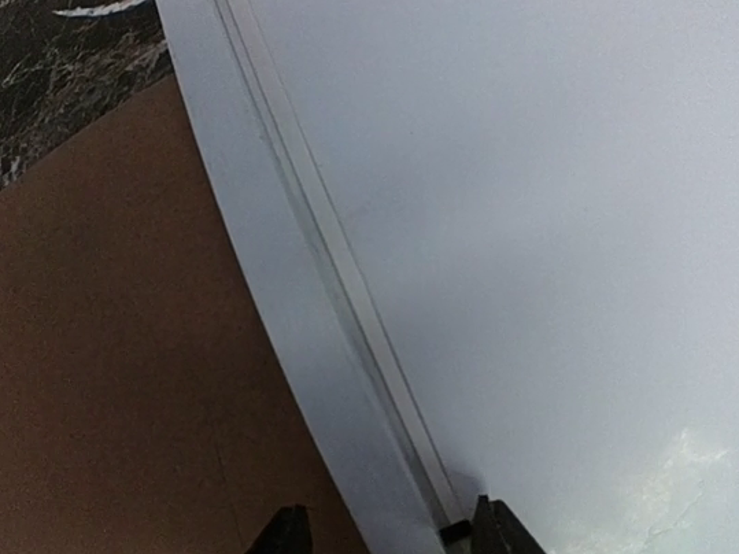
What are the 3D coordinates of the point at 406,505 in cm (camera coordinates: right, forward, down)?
(0.9, 10.2, 5.4)

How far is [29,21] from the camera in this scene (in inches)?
5.11

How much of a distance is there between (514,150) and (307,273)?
0.058 m

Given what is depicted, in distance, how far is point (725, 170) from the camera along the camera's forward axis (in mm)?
100

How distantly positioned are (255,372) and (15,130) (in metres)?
0.120

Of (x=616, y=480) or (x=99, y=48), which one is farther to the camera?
(x=99, y=48)

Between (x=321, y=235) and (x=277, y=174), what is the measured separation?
0.019m

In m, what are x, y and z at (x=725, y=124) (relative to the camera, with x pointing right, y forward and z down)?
(0.100, 0.100, -0.043)

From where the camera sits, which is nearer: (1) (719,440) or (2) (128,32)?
(1) (719,440)

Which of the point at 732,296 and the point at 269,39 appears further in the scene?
the point at 269,39

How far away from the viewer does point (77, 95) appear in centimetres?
12.3

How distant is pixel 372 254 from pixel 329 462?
0.050 metres

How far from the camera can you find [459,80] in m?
0.110

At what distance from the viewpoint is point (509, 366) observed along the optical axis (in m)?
0.103

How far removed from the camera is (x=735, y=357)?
0.313ft

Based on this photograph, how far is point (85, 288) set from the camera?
115 mm

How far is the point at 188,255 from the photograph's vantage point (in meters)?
0.113

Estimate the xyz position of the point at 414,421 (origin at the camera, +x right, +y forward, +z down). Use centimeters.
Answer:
(1.0, 10.3, 3.3)

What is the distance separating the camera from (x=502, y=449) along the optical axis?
0.101m

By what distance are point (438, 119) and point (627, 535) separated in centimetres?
11.6

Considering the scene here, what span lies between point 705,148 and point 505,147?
0.058 metres
